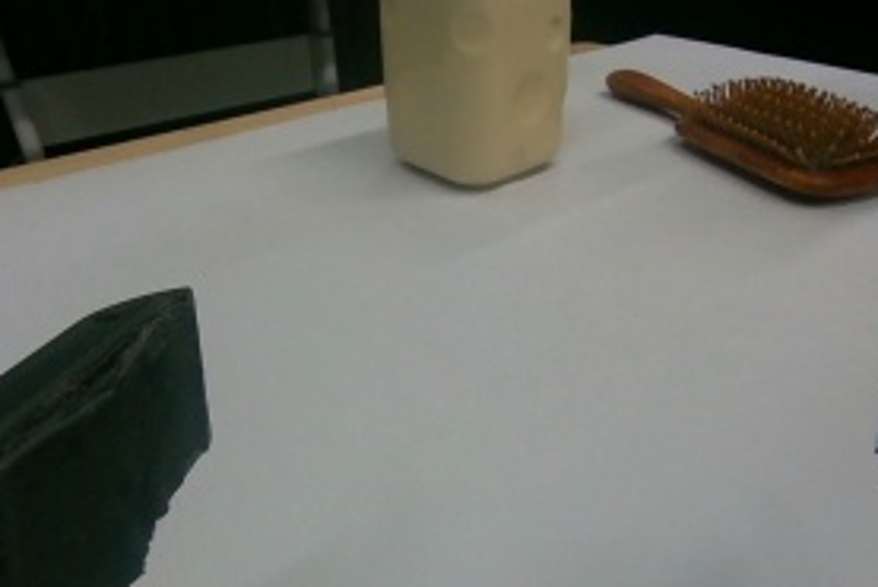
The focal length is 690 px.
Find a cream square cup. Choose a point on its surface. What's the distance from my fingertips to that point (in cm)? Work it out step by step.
Where the fingertips would meet: at (537, 338), depth ≈ 11.4 cm
Cream square cup: at (480, 61), depth ≈ 33.8 cm
Ahead = object depth − fingertip depth = 33.8 − 11.4 = 22.4 cm
Right of the fingertips ≈ -0.9 cm
Down from the fingertips ≈ -12.1 cm
Distance = √(ahead² + right² + down²) = √(22.4² + (-0.9)² + (-12.1)²) = 25.5 cm
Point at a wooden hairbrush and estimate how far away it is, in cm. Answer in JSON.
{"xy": [778, 131], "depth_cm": 38.3}
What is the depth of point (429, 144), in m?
0.376
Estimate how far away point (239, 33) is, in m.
1.838
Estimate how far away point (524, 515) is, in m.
0.190
